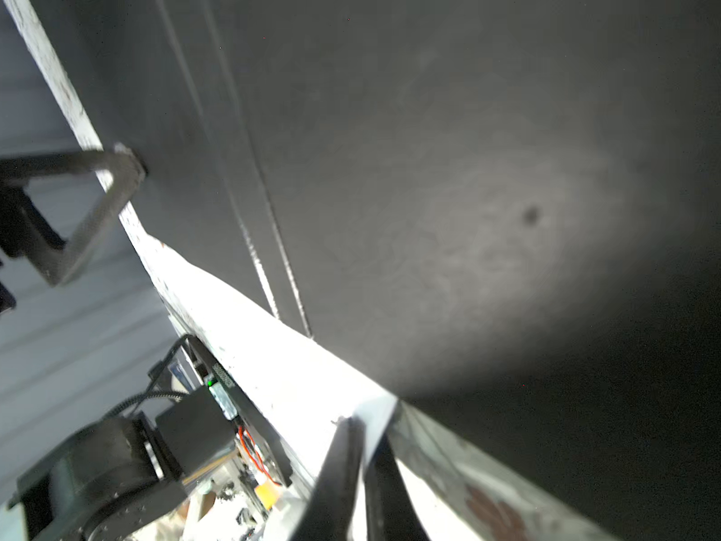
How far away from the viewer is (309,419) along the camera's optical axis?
149 millimetres

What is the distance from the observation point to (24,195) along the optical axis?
0.504 ft

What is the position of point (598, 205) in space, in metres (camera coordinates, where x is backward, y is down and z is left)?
(-0.028, -0.006, -0.022)

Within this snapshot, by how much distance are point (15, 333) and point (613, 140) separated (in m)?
0.64

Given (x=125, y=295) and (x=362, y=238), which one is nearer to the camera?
(x=362, y=238)

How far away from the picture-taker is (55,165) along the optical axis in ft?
0.48

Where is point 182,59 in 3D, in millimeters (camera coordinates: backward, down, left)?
(-69, -45, 41)

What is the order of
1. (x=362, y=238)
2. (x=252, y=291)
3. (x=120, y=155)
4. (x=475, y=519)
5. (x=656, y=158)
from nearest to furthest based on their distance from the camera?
(x=656, y=158) < (x=362, y=238) < (x=475, y=519) < (x=252, y=291) < (x=120, y=155)

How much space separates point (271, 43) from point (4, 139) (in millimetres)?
540

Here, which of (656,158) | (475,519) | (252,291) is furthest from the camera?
(252,291)

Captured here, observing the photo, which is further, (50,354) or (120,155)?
(50,354)

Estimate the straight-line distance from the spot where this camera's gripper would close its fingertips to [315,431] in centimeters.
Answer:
6.4

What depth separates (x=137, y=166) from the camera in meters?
0.16

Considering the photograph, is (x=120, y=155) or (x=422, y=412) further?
(x=120, y=155)

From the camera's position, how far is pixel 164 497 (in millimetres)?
252

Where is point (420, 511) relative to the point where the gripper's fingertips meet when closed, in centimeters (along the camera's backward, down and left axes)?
(-0.3, 2.3, -2.0)

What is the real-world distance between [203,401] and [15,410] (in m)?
0.37

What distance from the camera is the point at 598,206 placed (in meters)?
0.03

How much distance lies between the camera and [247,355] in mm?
189

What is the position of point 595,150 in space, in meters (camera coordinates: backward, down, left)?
(-0.027, -0.010, -0.021)

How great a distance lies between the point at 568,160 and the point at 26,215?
0.23 meters

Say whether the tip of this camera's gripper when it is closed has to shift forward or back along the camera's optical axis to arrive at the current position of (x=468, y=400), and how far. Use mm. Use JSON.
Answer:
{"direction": "back", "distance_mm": 38}

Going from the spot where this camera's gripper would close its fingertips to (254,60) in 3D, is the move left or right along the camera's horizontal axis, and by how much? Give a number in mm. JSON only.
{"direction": "left", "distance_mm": 18}

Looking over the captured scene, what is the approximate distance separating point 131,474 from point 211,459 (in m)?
0.06

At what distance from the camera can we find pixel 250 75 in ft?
0.18

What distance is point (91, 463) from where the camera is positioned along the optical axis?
23.7 cm

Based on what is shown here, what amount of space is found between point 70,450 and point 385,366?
31.0cm
